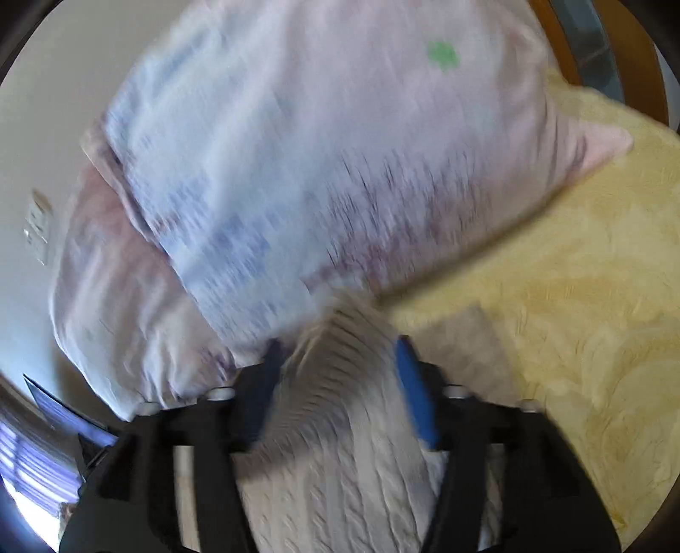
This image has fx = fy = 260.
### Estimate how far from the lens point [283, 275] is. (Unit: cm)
Roughly 18.3 centimetres

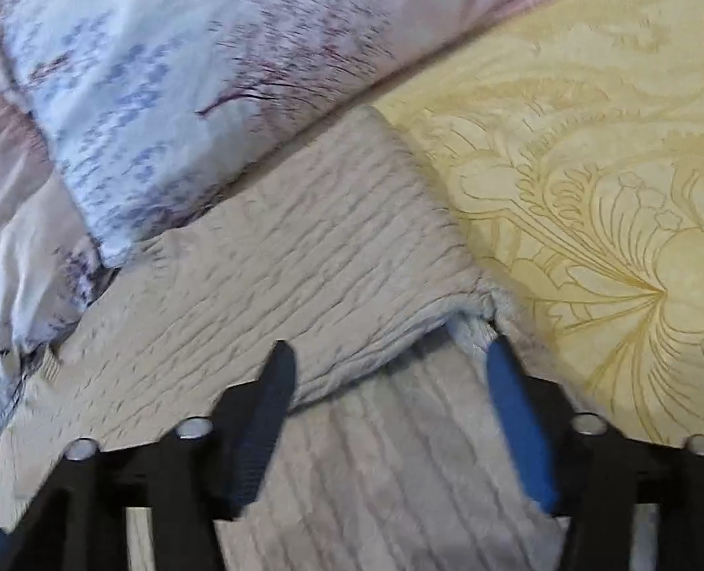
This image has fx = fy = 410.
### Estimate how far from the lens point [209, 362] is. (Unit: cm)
Roughly 19.6 centimetres

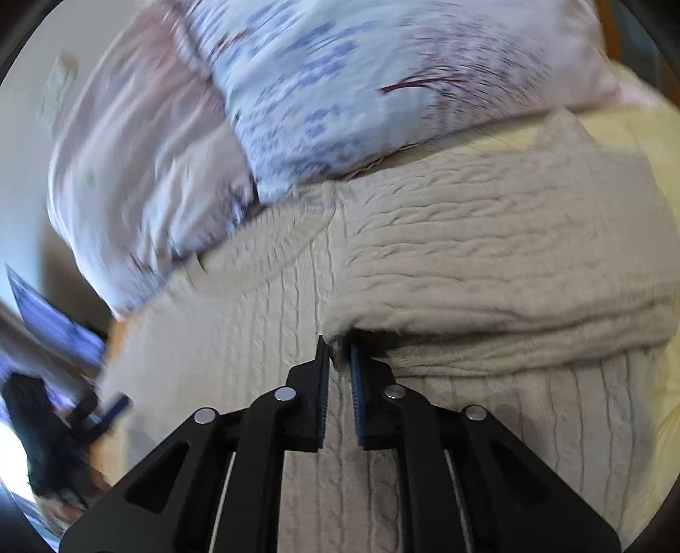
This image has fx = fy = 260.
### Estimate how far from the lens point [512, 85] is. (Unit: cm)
Roughly 11.7 centimetres

